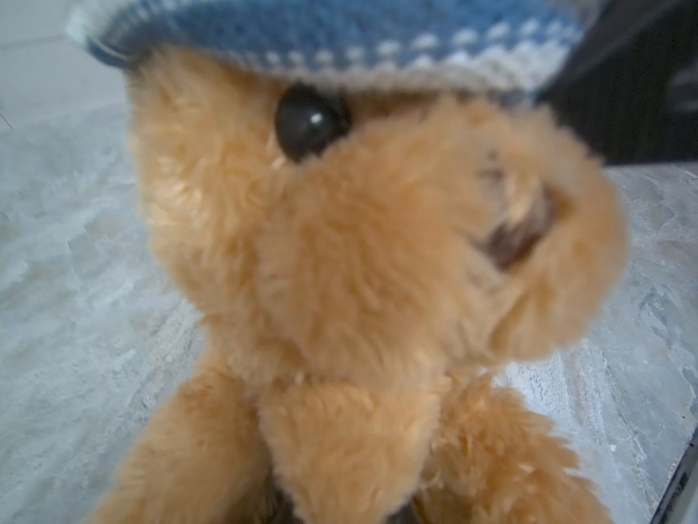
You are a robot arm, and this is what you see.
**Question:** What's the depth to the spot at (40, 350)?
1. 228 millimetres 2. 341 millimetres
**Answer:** 1. 228 millimetres

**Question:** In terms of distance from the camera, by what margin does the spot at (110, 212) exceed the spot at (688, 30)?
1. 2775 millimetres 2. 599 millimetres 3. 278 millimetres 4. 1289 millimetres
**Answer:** 3. 278 millimetres

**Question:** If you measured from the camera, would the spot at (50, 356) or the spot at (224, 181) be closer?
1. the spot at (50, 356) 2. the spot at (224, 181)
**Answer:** 2. the spot at (224, 181)

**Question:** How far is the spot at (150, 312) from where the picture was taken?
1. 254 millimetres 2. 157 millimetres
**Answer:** 1. 254 millimetres

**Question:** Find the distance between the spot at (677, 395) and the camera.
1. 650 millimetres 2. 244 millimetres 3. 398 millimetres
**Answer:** 2. 244 millimetres

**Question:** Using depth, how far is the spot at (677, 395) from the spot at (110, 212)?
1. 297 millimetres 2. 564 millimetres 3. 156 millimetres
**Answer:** 2. 564 millimetres

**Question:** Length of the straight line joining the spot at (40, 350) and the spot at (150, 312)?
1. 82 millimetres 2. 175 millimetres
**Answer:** 1. 82 millimetres

